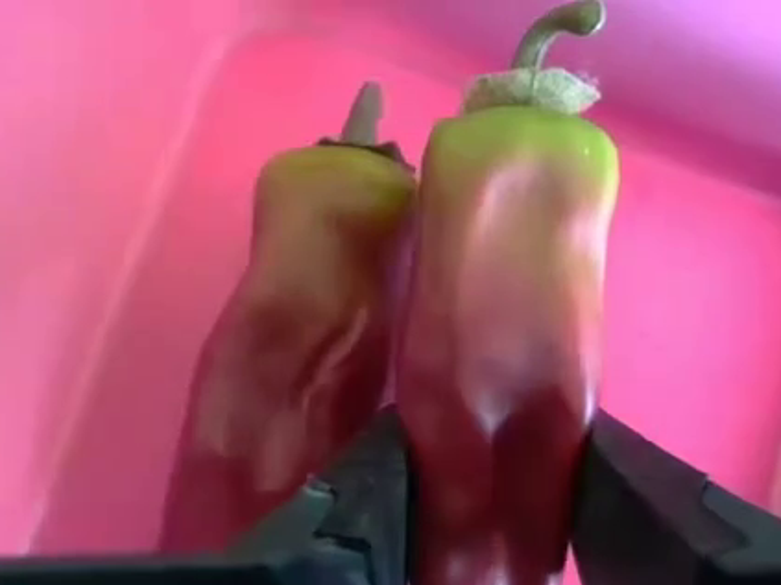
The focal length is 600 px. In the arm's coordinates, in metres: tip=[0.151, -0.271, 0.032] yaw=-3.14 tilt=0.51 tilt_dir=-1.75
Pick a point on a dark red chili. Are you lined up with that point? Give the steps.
Dark red chili: at (504, 314)
Where the gripper would land: (488, 435)
Gap right in the image ≈ -0.003 m
Gap up in the image ≈ 0.017 m
Image right, in the arm's axes = (cos(yaw), sin(yaw)) = (cos(-3.14), sin(-3.14)) = (-1.000, -0.002)
Image up, in the arm's axes = (-sin(yaw), cos(yaw)) = (0.002, -1.000)
Move = gap right × image right + gap up × image up = -0.003 × (-1.000, -0.002) + 0.017 × (0.002, -1.000) = (0.003, -0.017) m
Goal = tip + move = (0.151, -0.271) + (0.003, -0.017) = (0.154, -0.288) m
Distance to move = √(0.003² + (-0.017)²) = 0.017 m
Lined up (within 0.02 m)? 0.017 < 0.02, so yes
